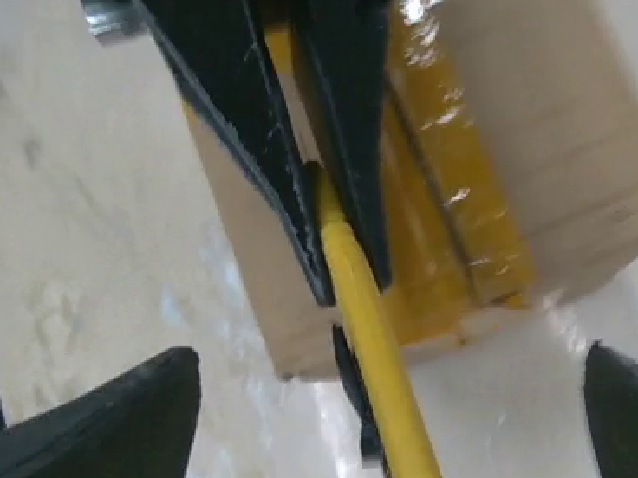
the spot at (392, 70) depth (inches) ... 10.0
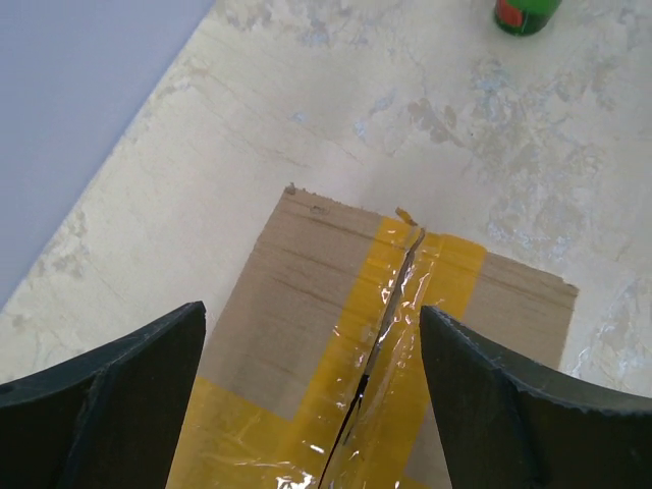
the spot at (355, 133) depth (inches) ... 16.8
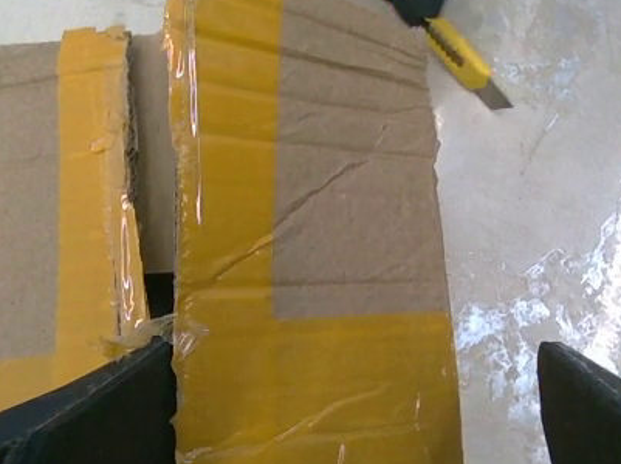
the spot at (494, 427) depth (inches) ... 12.7
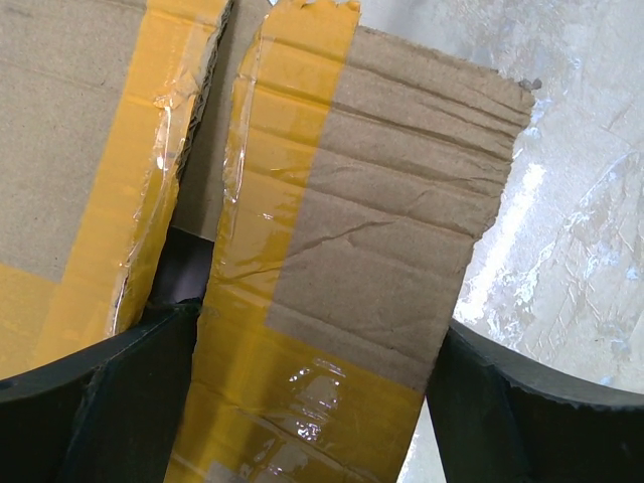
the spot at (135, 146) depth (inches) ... 4.4
